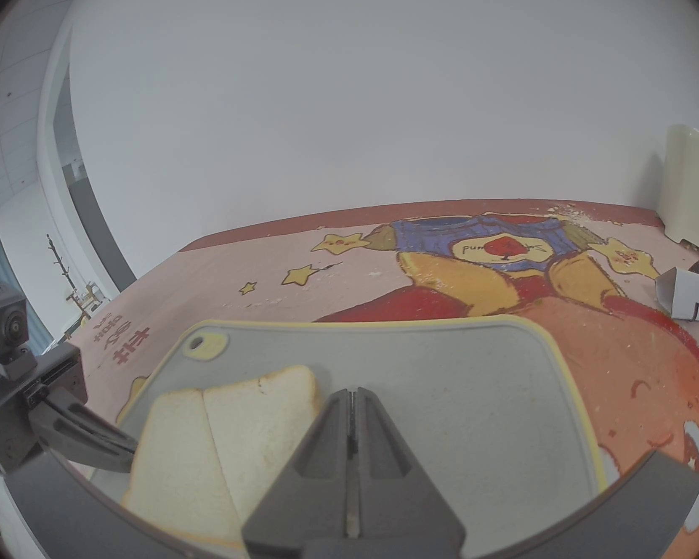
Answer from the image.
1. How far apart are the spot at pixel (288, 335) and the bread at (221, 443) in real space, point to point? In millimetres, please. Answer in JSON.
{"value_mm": 76}
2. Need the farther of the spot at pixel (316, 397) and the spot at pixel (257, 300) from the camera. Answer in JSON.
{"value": "spot at pixel (257, 300)"}
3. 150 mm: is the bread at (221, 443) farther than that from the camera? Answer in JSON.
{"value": false}
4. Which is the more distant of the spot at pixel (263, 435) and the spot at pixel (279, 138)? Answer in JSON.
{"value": "spot at pixel (279, 138)"}
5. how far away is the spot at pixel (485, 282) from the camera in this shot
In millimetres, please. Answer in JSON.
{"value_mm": 141}
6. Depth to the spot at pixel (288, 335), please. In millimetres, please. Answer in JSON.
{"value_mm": 137}
